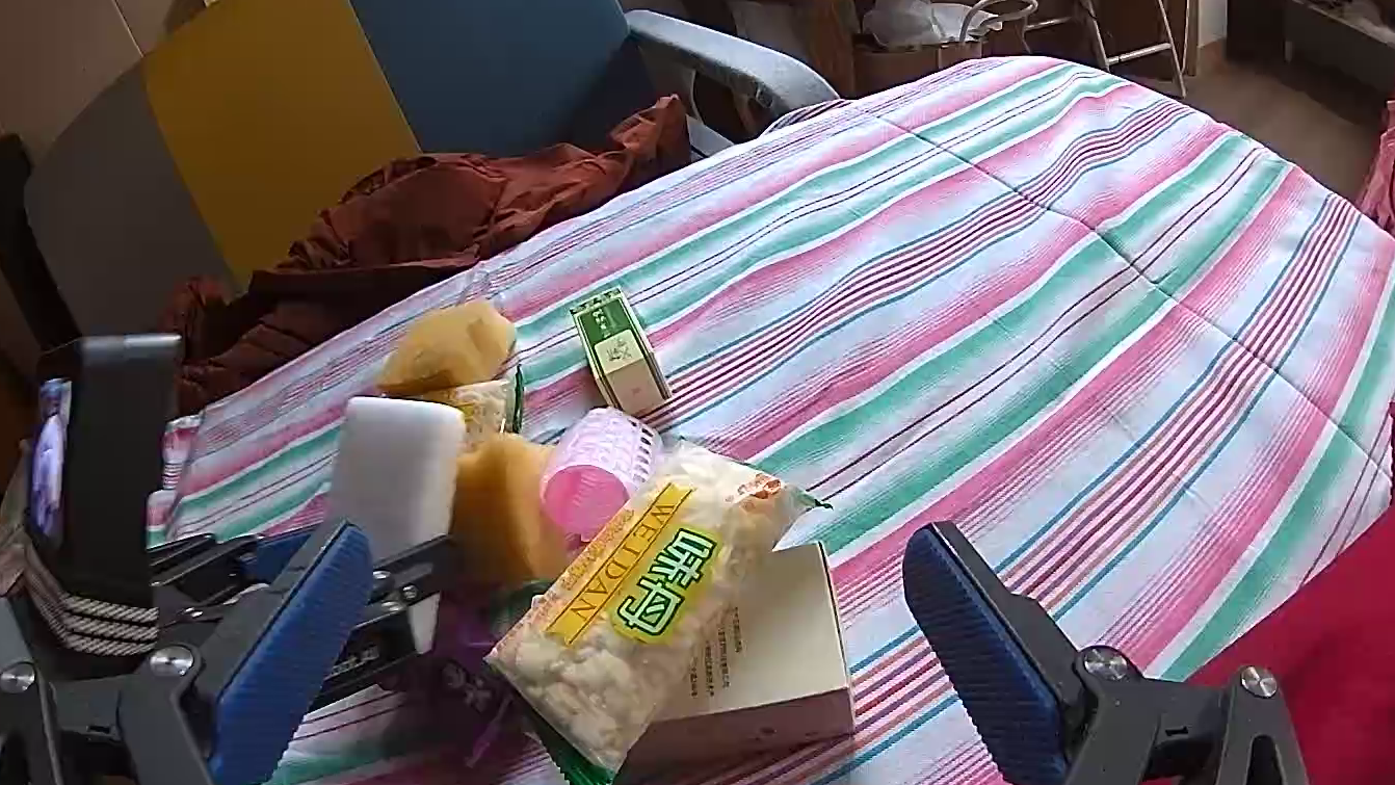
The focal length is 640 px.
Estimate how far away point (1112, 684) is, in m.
0.057
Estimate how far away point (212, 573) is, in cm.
18.6
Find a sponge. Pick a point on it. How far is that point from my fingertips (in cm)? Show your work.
Where the fingertips would meet: at (643, 511), depth ≈ 12.9 cm
Sponge: at (463, 343), depth ≈ 34.7 cm
Forward = object depth - fingertip depth = 34.7 - 12.9 = 21.8 cm
Right of the fingertips ≈ -9.8 cm
Down from the fingertips ≈ -3.2 cm
Straight-line distance = √(forward² + right² + down²) = √(21.8² + (-9.8)² + (-3.2)²) = 24.1 cm
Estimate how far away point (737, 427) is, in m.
0.290
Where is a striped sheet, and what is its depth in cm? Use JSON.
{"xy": [1034, 306], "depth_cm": 27.9}
